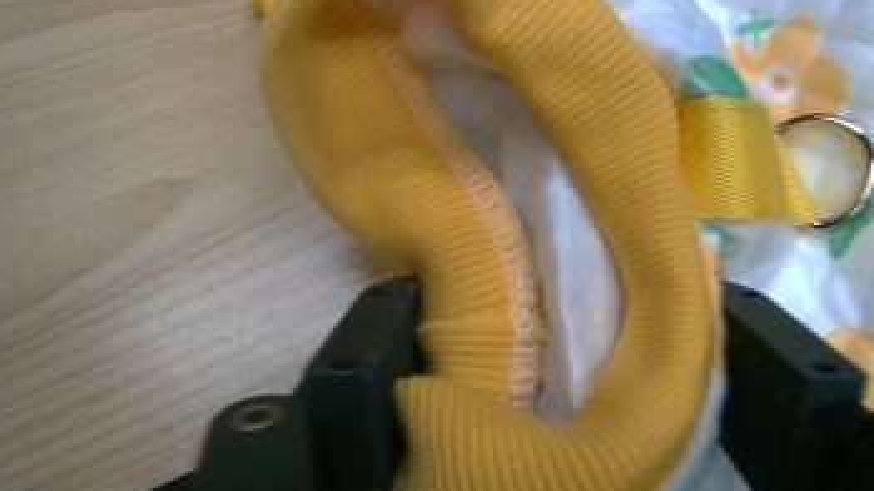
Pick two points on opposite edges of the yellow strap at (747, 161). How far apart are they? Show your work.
Actual span ≈ 1.7 cm
Edge pixels: (747, 101), (747, 219)
Span in the image = 219 - 101 = 118 px
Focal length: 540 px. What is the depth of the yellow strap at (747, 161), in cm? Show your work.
Depth = focal length * actual span / span in the image = 540 * 1.7 / 118 = 7.8 cm
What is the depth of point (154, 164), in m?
0.116
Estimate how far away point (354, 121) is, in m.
0.087
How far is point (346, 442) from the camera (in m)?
0.066
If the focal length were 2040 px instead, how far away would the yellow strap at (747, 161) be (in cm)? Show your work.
Depth = focal length * actual span / span in the image = 2040 * 1.7 / 118 = 29.4 cm
